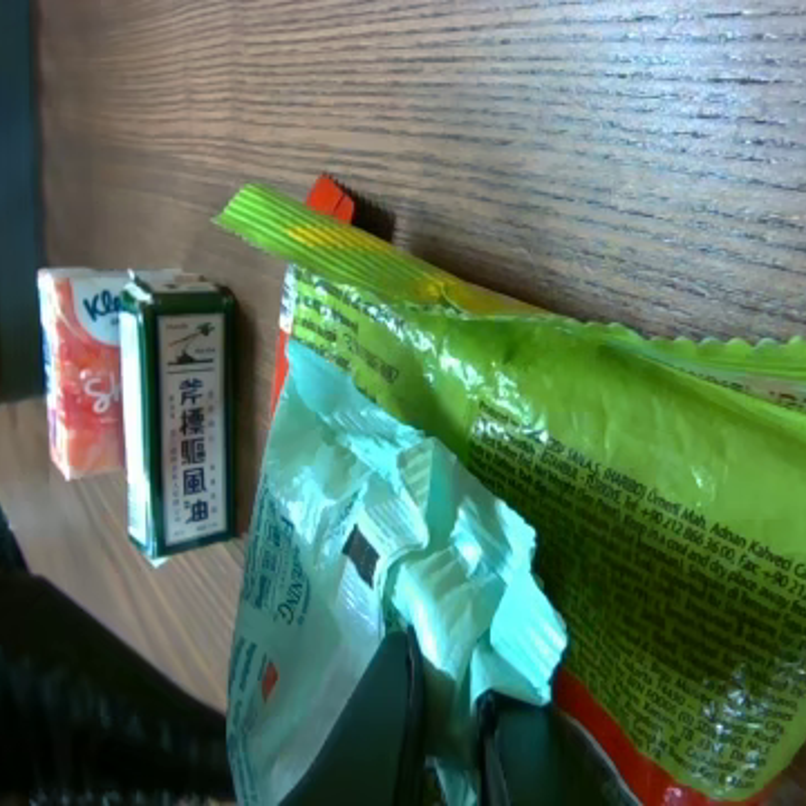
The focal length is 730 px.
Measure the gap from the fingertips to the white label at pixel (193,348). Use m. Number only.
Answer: 0.184
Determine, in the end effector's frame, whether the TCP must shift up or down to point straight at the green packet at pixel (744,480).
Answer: up
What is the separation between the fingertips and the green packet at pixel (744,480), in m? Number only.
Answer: 0.044
